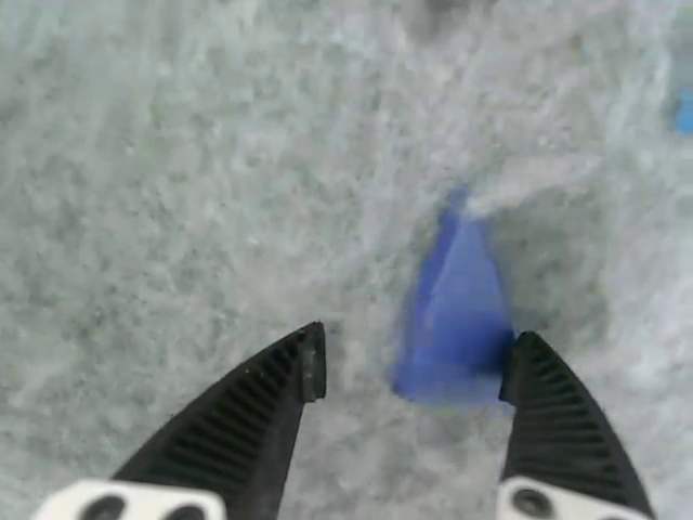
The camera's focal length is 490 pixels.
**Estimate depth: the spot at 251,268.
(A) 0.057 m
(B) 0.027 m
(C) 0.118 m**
C

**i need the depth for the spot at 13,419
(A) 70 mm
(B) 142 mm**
B

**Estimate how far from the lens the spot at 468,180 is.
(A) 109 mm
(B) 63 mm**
A

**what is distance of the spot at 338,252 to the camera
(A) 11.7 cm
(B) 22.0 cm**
A

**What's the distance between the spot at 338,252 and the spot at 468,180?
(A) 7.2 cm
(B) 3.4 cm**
B

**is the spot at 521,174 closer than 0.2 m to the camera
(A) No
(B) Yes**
B

